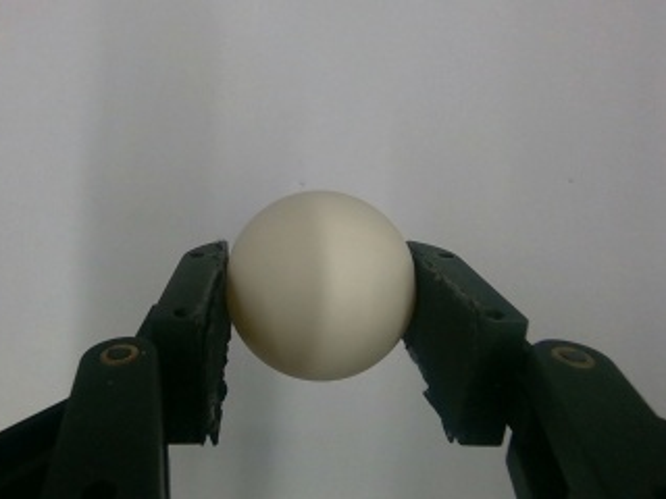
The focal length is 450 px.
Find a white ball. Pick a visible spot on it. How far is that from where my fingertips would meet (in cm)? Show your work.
Where the fingertips would meet: pixel (315, 279), depth ≈ 11.4 cm
White ball: pixel (321, 269), depth ≈ 7.4 cm
Ahead = object depth − fingertip depth = 7.4 − 11.4 = -4.0 cm
Right of the fingertips ≈ -0.2 cm
Down from the fingertips ≈ -0.4 cm
Straight-line distance = √(ahead² + right² + down²) = √((-4.0)² + (-0.2)² + (-0.4)²) = 4.0 cm
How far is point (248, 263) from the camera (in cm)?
8.0
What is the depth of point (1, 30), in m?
0.265
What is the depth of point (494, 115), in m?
0.218
